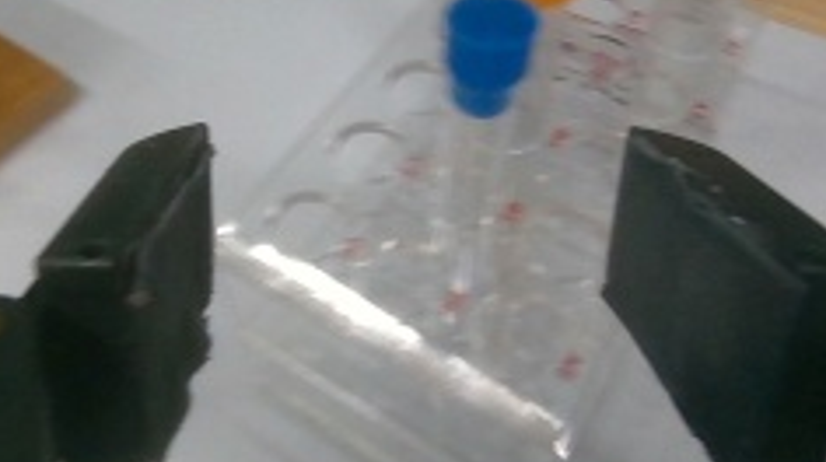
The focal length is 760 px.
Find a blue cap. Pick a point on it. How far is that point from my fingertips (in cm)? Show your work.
Where the fingertips would meet: pixel (398, 186), depth ≈ 11.2 cm
Blue cap: pixel (491, 15), depth ≈ 13.2 cm
Ahead = object depth − fingertip depth = 13.2 − 11.2 = 2.0 cm
Right of the fingertips ≈ 1.8 cm
Down from the fingertips ≈ -2.8 cm
Distance = √(ahead² + right² + down²) = √(2.0² + 1.8² + (-2.8)²) = 3.9 cm
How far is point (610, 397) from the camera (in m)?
0.203
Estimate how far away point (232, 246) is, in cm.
16.0
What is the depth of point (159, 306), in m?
0.073
